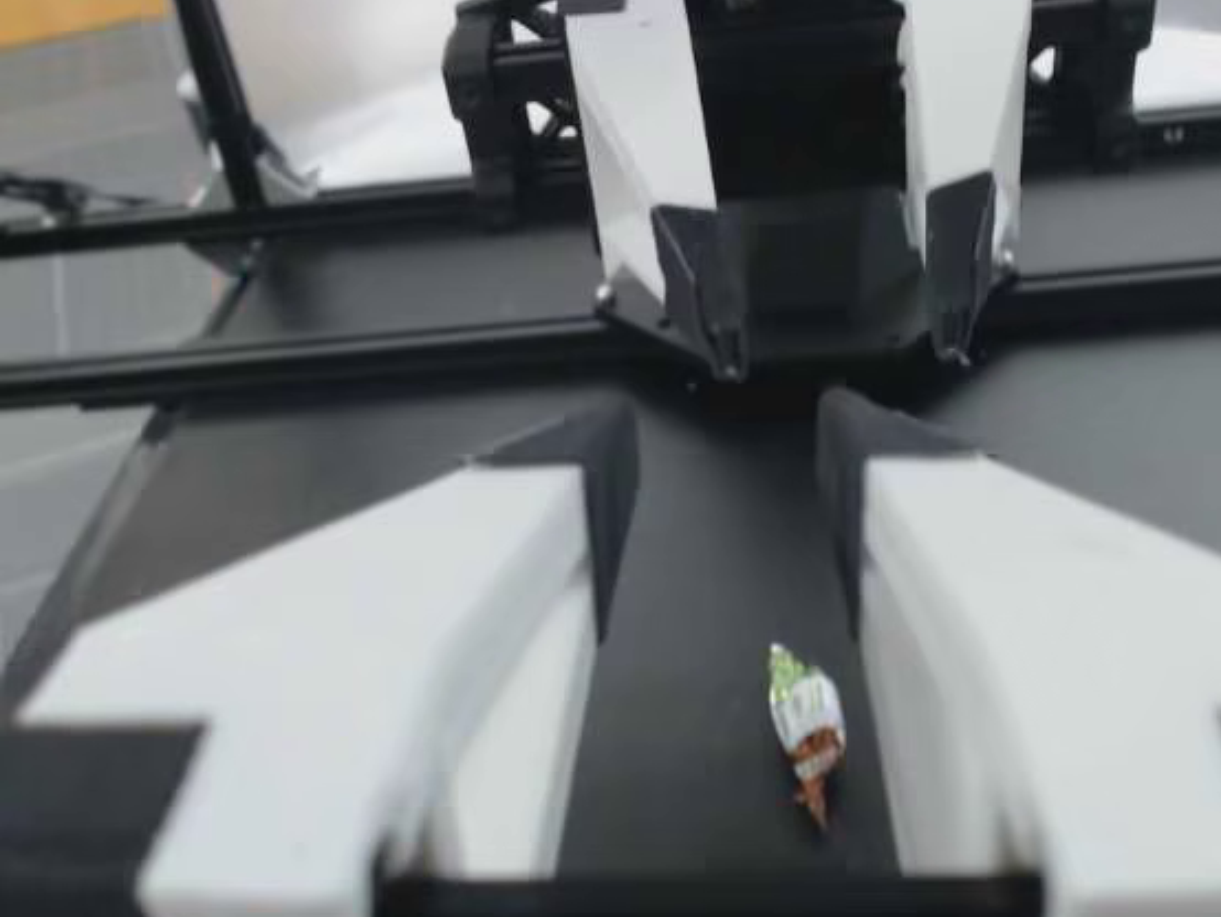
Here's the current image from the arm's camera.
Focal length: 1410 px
Question: Determine the physical width of the candy located at (809, 728). I need it in millimetres. Just the number.
Answer: 22

Question: Depth to the candy located at (809, 728), please. I need it in millimetres. Just the number.
Answer: 447

